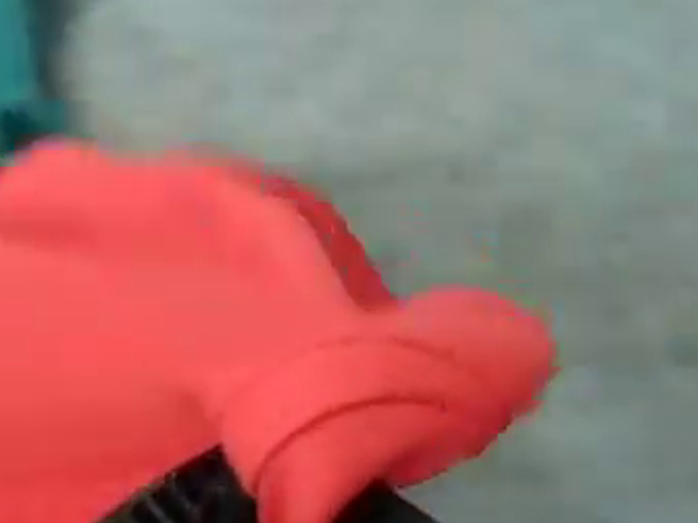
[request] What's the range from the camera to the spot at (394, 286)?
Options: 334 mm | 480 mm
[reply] 334 mm
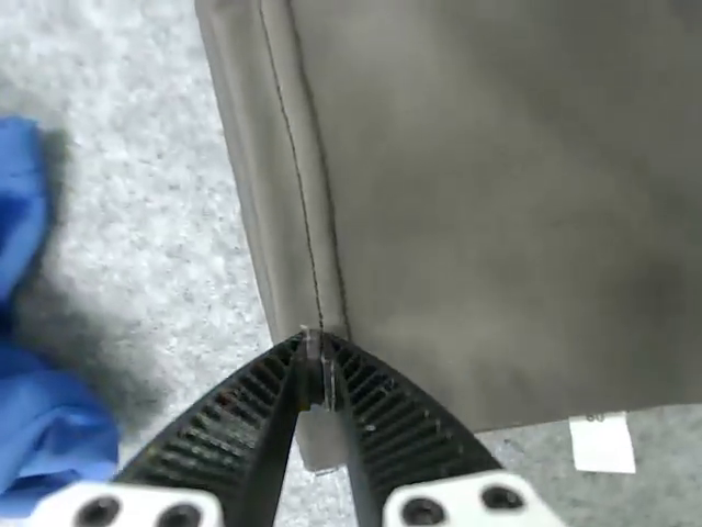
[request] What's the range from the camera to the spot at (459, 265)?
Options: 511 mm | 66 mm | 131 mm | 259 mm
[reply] 131 mm
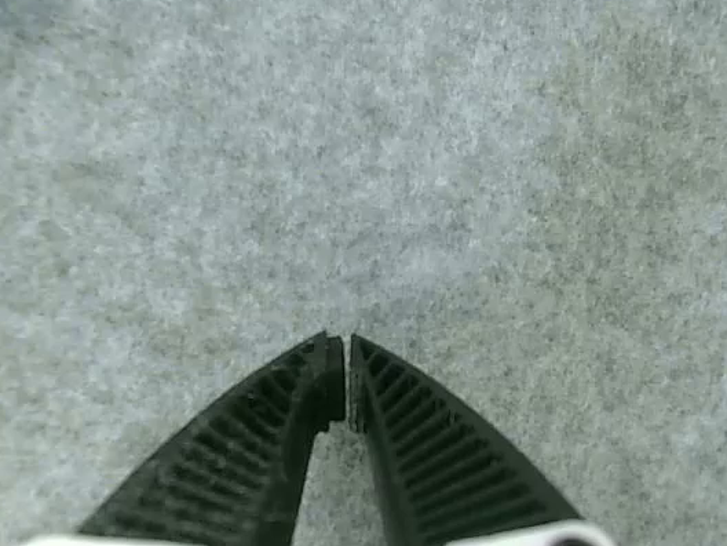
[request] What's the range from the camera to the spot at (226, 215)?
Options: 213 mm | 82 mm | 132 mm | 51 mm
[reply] 132 mm
